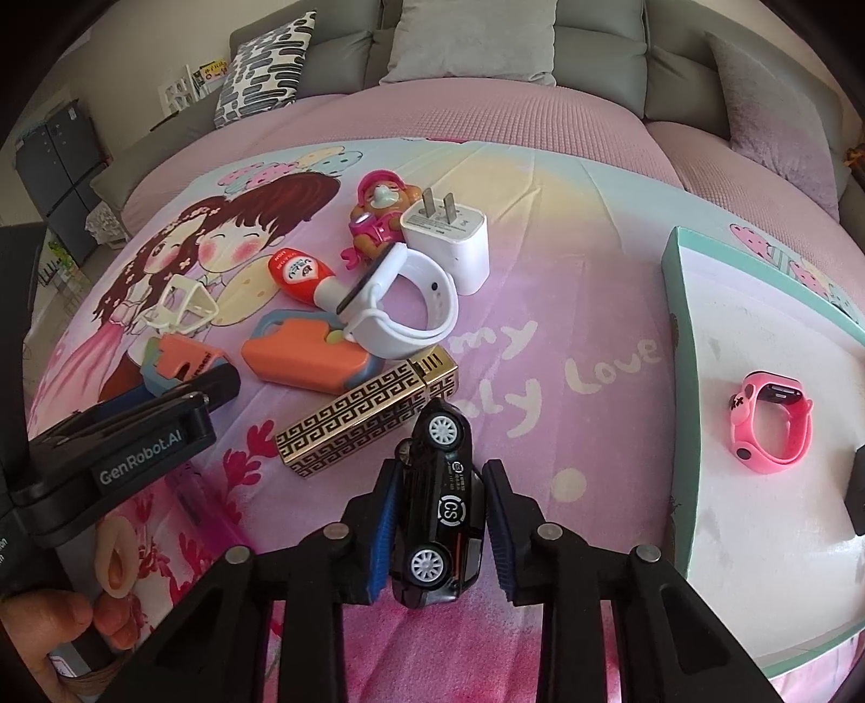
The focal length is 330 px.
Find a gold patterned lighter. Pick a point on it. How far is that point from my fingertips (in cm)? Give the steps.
Where the fingertips would meet: pixel (441, 473), depth ~ 12.9 cm
Gold patterned lighter: pixel (367, 416), depth ~ 12.4 cm
Ahead = object depth - fingertip depth = 12.4 - 12.9 = -0.5 cm
Right of the fingertips ~ -2.8 cm
Down from the fingertips ~ -2.3 cm
Total distance = sqrt(ahead**2 + right**2 + down**2) = sqrt((-0.5)**2 + (-2.8)**2 + (-2.3)**2) = 3.7 cm
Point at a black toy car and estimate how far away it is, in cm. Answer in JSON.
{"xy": [444, 513], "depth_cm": 9.4}
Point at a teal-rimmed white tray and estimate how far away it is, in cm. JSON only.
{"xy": [675, 352], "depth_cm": 13.4}
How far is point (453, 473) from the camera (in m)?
0.101
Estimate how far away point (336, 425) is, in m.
0.122
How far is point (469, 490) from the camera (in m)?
0.101
